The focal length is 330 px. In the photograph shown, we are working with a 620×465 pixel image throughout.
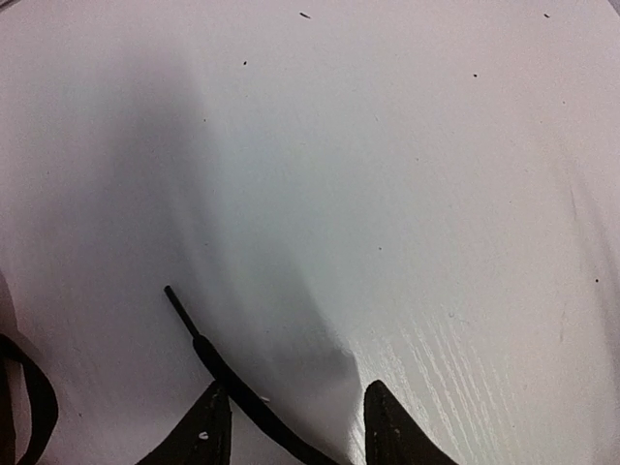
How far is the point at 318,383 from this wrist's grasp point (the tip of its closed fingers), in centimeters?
0.8

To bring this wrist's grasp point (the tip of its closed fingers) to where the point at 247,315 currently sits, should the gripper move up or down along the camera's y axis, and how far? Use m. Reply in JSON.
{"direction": "up", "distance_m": 0.024}

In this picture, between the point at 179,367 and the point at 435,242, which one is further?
the point at 435,242

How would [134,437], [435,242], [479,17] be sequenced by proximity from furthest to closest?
1. [479,17]
2. [435,242]
3. [134,437]

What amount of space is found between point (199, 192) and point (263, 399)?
0.071 meters

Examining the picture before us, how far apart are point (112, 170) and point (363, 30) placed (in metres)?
0.122

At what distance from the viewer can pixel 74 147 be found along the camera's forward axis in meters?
0.102

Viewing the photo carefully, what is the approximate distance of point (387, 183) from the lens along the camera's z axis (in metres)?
0.117

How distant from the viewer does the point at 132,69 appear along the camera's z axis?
0.112 m

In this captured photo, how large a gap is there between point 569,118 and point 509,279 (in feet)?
0.390

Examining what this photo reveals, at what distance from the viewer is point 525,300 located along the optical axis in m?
0.117

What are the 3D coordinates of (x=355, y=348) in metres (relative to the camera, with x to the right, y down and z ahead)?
(0.018, 0.040, 0.104)

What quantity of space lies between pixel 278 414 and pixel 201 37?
0.147 m

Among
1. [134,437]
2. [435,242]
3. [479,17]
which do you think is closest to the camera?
[134,437]

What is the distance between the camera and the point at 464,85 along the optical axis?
0.134 meters

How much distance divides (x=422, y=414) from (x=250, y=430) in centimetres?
6.2

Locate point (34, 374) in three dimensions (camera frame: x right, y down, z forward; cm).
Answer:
(-9.0, 5.0, 7.8)

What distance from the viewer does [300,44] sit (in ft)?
0.409

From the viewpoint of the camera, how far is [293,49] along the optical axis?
0.405 feet

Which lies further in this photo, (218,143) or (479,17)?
(479,17)

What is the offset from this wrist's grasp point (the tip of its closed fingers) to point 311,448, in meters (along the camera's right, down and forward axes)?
(0.003, 0.023, 0.000)

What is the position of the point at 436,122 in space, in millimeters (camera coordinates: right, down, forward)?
(57, -44, 126)

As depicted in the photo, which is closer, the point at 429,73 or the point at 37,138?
the point at 37,138

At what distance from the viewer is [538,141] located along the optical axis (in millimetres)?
136

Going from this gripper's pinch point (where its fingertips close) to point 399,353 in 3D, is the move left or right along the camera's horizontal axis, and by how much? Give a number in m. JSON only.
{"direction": "right", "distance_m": 0.034}

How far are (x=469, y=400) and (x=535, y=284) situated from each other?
5.8 cm

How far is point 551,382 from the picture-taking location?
0.367 feet
